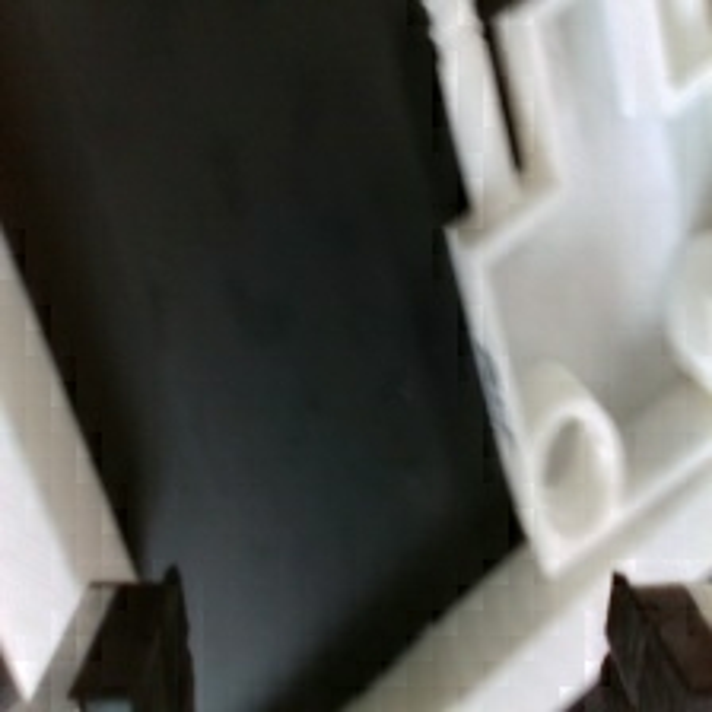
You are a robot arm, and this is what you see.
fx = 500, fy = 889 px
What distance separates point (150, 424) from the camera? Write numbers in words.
eight inches
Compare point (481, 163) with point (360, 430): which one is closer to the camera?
point (481, 163)
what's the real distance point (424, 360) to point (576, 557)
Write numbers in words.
three inches
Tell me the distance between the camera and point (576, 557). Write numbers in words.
eight inches
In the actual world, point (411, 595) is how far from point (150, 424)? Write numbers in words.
four inches
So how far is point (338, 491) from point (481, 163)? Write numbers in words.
four inches
